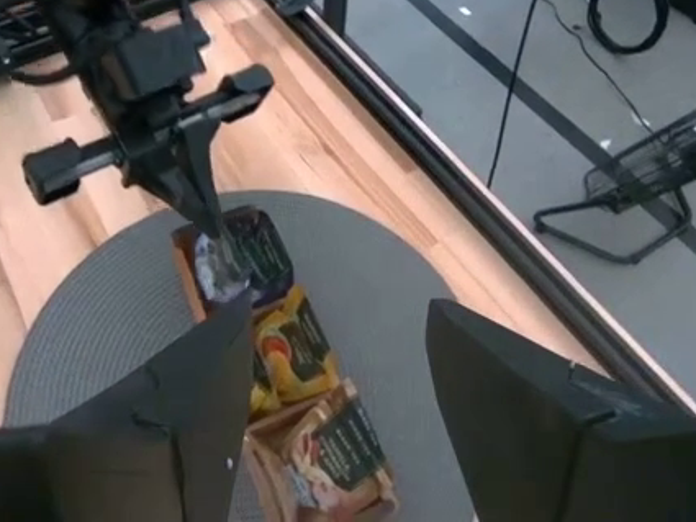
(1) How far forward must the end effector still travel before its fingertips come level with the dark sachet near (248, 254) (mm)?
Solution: Approx. 260 millimetres.
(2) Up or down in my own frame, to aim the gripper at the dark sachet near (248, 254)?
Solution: Down.
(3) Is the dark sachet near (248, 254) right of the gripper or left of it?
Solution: Left.
